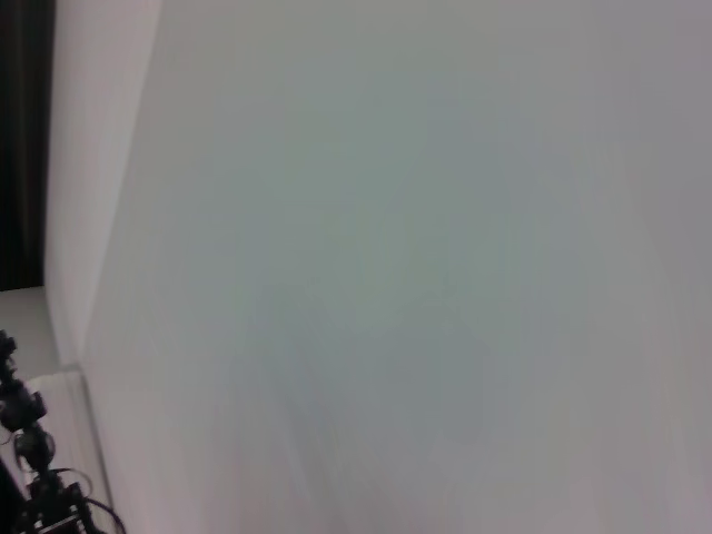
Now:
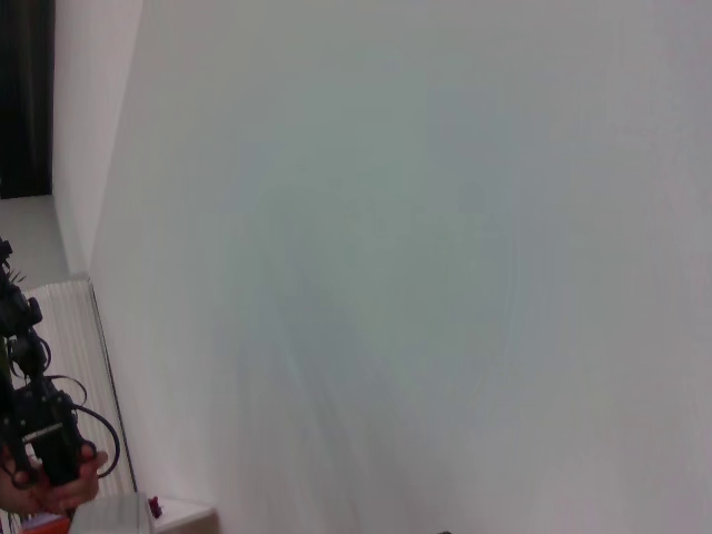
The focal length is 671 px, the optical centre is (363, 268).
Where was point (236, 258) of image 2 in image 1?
[233, 343]
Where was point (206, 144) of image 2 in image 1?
[202, 235]
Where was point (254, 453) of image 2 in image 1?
out of view
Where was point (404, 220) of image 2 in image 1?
[392, 303]
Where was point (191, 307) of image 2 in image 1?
[188, 393]
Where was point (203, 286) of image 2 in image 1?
[199, 371]
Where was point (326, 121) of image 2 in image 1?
[317, 214]
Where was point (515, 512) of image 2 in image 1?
out of view
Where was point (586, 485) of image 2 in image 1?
out of view
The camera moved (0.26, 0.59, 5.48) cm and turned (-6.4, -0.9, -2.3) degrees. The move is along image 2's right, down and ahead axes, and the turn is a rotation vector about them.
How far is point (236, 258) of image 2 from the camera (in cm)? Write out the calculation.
Same point in image 1: (233, 343)
Lens distortion: small
Corrected for the turn = (233, 343) rotated by (6.4, 0.9, 2.3) degrees = (243, 263)
Parallax in x = 243 - 236 = 7 px, too small to triangulate
Estimated depth ≈ 116.2 cm
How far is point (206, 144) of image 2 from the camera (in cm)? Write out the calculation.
Same point in image 1: (202, 235)
Lens distortion: small
Corrected for the turn = (202, 235) rotated by (6.4, 0.9, 2.3) degrees = (214, 153)
Parallax in y = 153 - 144 = 9 px, too small to triangulate
Estimated depth ≈ 120.6 cm
